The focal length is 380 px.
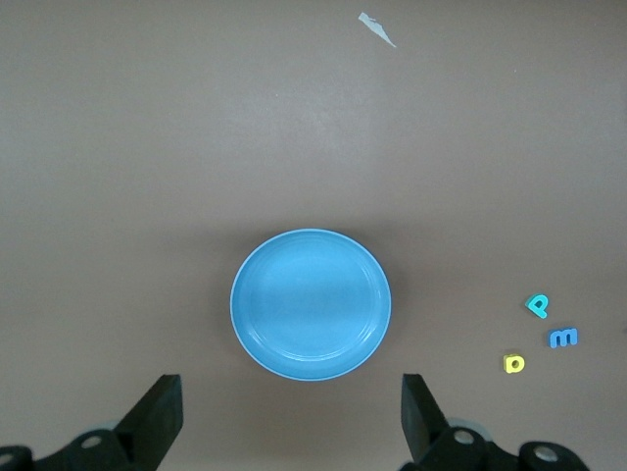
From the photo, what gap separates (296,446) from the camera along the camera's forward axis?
1.730 feet

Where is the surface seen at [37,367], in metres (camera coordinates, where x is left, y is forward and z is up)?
(0.367, 0.495, -0.168)

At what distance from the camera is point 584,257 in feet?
1.600

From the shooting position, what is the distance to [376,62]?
437 millimetres

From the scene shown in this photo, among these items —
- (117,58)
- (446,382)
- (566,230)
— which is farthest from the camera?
(446,382)

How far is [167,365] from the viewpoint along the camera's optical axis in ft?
1.640

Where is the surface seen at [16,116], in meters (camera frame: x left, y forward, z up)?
(0.349, 0.438, 0.144)

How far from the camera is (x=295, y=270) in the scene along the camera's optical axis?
477 millimetres

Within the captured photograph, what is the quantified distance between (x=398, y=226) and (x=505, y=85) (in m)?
0.207

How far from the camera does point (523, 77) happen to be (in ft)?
1.457

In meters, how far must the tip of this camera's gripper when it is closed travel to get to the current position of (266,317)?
0.328

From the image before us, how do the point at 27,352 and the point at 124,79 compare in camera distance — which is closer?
the point at 124,79

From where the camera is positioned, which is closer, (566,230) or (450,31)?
(450,31)

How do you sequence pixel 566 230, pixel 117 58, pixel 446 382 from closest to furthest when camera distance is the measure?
1. pixel 117 58
2. pixel 566 230
3. pixel 446 382

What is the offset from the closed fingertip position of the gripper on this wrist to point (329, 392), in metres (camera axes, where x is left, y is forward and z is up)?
(-0.028, 0.349, -0.145)

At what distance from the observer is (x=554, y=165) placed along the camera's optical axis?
465 millimetres

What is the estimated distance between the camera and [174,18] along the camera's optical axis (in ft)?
1.387

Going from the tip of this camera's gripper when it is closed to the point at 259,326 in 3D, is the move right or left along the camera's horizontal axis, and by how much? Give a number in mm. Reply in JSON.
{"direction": "left", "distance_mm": 63}

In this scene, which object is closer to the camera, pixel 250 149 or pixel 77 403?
pixel 250 149

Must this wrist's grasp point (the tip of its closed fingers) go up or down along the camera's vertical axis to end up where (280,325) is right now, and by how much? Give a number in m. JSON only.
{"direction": "down", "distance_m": 0.048}

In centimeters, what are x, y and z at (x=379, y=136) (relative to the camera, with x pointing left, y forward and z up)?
(-7.5, 45.3, 12.3)

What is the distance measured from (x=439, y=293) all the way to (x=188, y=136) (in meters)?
0.368

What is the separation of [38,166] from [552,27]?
624mm

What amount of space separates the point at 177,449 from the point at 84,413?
0.441ft

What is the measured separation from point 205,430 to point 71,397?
0.603ft

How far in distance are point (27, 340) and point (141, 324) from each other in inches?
5.91

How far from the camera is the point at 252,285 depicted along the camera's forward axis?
47.5 cm
